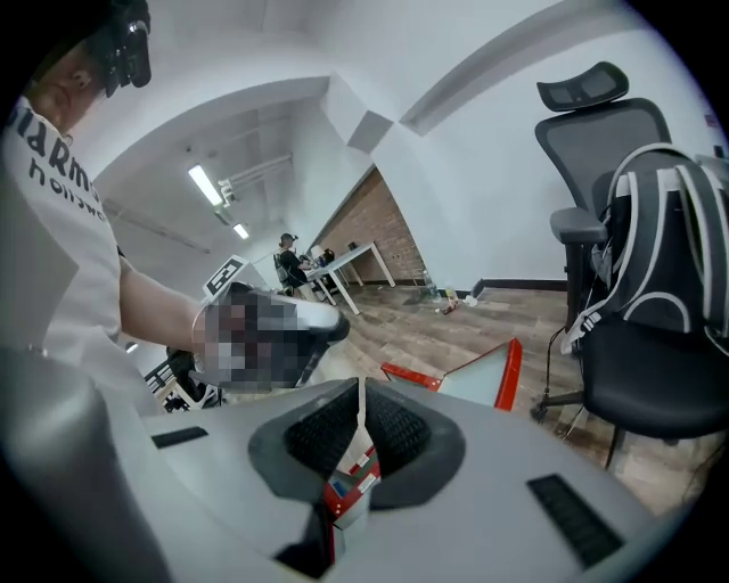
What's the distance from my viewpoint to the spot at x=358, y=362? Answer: It's roughly 1.42 m from the lens.
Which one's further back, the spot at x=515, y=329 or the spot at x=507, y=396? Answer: The spot at x=515, y=329 is more distant.
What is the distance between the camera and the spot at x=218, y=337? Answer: It's about 0.14 m away.
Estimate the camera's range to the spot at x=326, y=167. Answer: The spot at x=326, y=167 sits about 1.97 m away.
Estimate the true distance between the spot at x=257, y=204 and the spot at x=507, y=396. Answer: I get 5.26 m.
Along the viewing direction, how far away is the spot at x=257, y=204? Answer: It's 3.77 m away.
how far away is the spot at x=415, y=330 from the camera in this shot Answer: Around 1.40 m.
